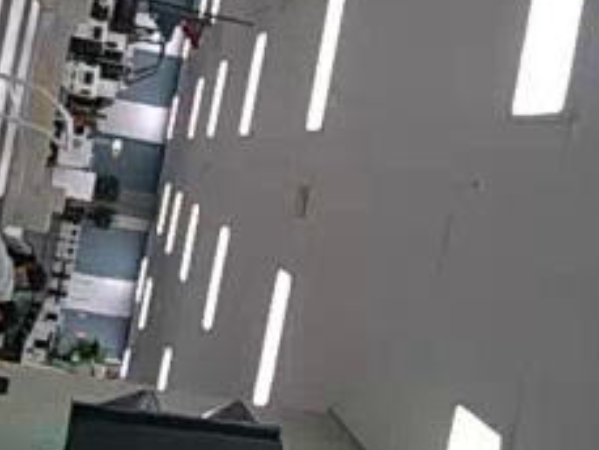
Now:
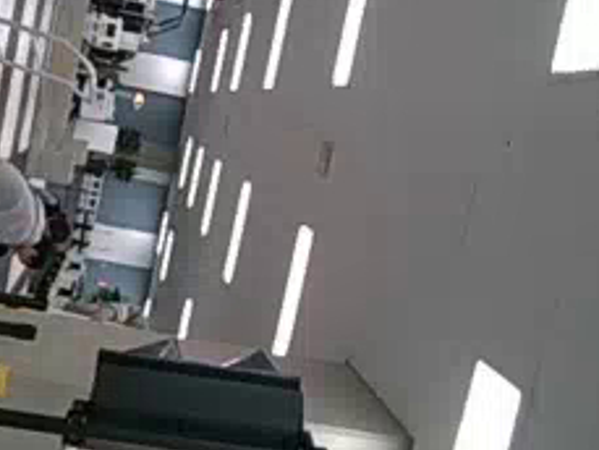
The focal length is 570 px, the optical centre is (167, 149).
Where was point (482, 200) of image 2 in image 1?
[454, 241]
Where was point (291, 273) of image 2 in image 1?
[270, 319]
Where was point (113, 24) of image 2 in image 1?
[91, 72]
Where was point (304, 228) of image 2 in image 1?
[283, 273]
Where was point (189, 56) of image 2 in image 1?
[167, 103]
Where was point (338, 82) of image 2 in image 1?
[312, 127]
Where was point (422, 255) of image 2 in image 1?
[399, 298]
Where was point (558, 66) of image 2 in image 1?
[517, 110]
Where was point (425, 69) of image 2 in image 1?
[394, 114]
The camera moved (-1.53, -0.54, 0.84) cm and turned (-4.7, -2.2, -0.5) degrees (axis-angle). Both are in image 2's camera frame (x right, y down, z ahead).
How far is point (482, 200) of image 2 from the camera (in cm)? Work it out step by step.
Same point in image 1: (454, 241)
Lens distortion: small
Without the rotation = (454, 241) rotated by (4.7, 2.2, 0.5) degrees = (478, 198)
Disparity in x = 478 - 482 = -4 px, too small to triangulate
Estimated depth: about 250.1 cm
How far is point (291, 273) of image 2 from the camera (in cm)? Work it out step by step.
Same point in image 1: (270, 319)
Lens distortion: small
Without the rotation = (270, 319) rotated by (4.7, 2.2, 0.5) degrees = (289, 271)
Disparity in x = 289 - 291 = -2 px, too small to triangulate
Estimated depth: about 471.6 cm
